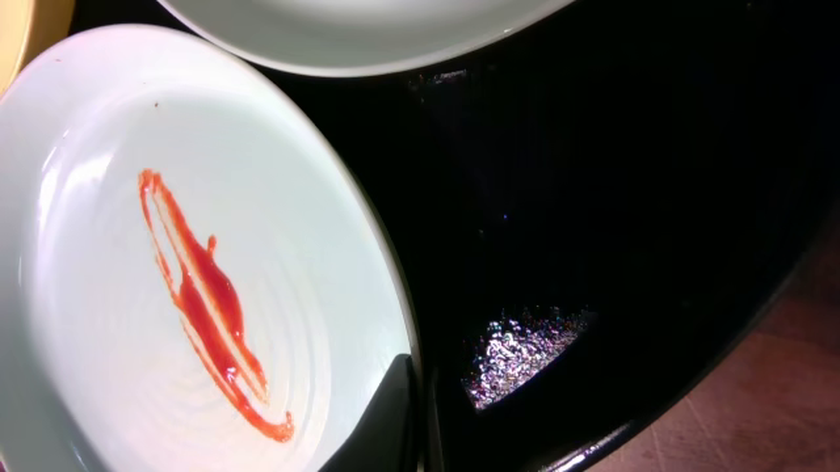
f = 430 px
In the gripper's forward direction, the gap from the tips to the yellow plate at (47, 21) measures 0.079 m.
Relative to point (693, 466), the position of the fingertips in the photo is higher.
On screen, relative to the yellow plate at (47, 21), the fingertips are lower.
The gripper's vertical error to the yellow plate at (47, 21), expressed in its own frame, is 0.077 m up.
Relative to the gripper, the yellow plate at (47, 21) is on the left.
